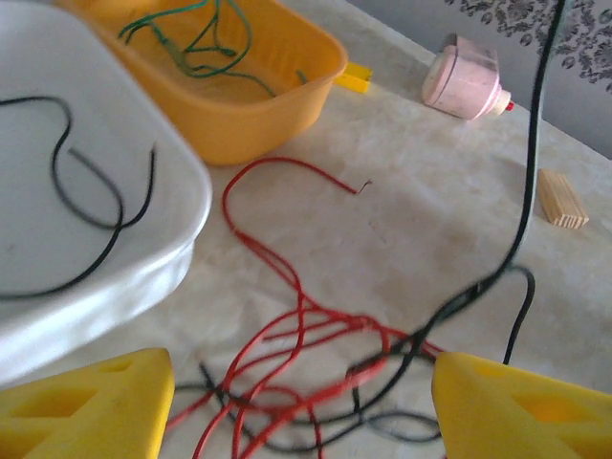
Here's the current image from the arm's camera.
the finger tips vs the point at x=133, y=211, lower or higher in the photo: lower
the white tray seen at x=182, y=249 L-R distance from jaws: left 6 cm
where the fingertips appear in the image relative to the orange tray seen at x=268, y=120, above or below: below
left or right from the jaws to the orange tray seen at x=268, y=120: left
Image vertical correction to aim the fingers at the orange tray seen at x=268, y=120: up
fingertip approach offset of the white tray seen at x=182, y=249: 8 cm
